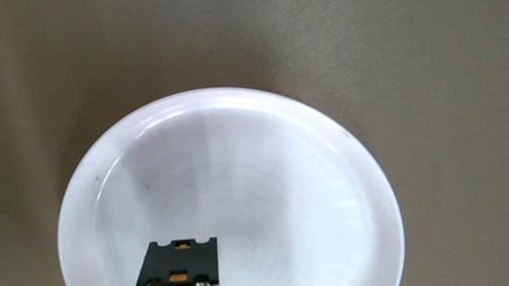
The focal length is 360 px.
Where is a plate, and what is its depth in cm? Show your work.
Pixel: (249, 168)
Endpoints: (64, 195), (402, 232)
Span in the image = √((402 - 64)² + (232 - 195)²) = 340 px
Physical span ≈ 17.9 cm
Depth = focal length · physical span / span in the image = 360 · 17.9 / 340 = 19.0 cm
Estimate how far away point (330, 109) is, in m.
0.184
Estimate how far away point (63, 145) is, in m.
0.200
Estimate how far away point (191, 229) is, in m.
0.201
